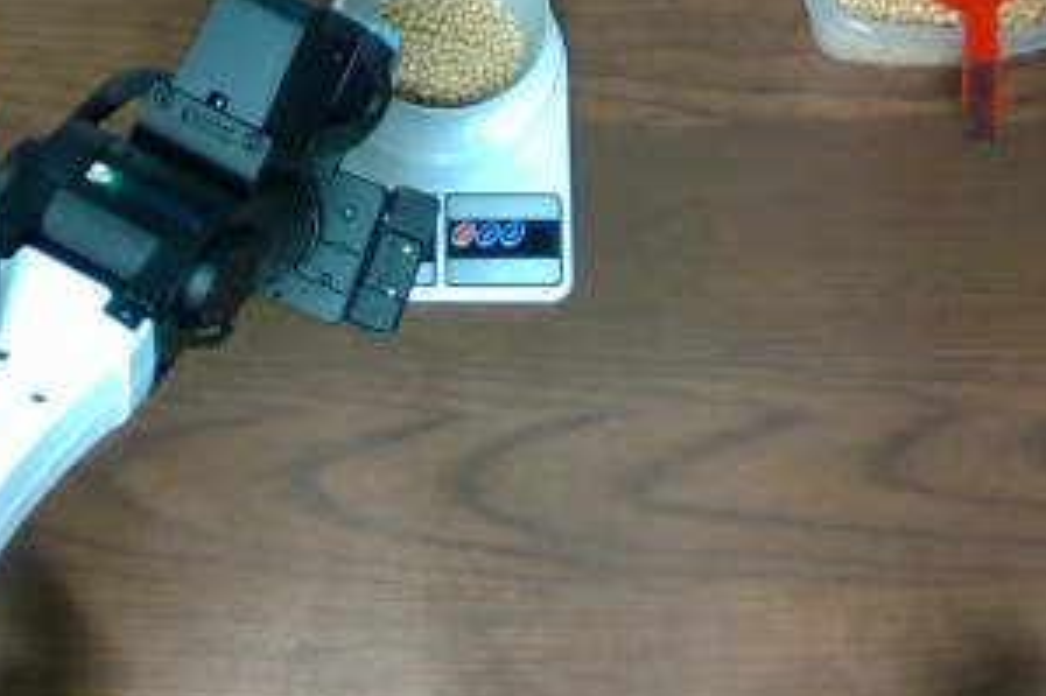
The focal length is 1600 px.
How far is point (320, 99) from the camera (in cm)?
59.1
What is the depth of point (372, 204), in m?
0.683
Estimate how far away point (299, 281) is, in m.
0.693
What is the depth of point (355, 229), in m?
0.685
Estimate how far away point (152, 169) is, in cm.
53.0
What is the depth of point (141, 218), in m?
0.516
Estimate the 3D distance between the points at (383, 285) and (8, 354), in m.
0.251
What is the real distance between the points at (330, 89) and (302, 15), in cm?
4.2
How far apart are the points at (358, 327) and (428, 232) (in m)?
0.052
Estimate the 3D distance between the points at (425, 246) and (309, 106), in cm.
13.6
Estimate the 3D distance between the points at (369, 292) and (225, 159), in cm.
15.6
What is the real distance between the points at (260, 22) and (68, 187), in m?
0.095
